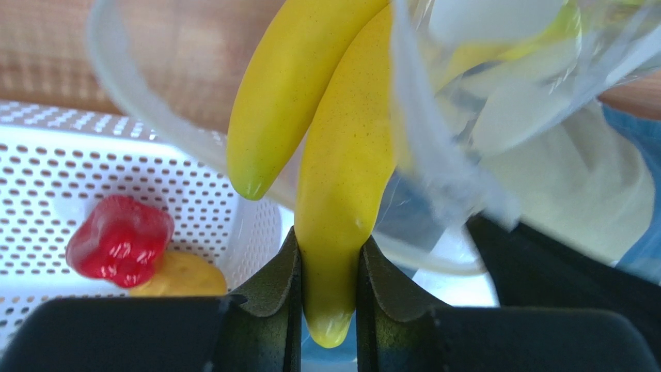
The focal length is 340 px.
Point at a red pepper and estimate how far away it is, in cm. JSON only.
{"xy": [117, 243], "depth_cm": 24.8}
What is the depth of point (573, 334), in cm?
3.2
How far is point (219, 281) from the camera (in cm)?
34.9
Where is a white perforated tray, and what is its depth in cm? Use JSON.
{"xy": [81, 155], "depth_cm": 27.8}
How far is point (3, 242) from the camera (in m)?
0.302
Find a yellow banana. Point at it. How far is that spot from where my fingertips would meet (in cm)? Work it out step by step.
Where the fingertips would meet: at (333, 232), depth ≈ 14.9 cm
Yellow banana: at (347, 164), depth ≈ 11.3 cm
Forward = object depth - fingertip depth = 11.3 - 14.9 = -3.6 cm
Right of the fingertips ≈ 0.5 cm
Down from the fingertips ≈ -2.7 cm
Distance = √(forward² + right² + down²) = √((-3.6)² + 0.5² + (-2.7)²) = 4.5 cm
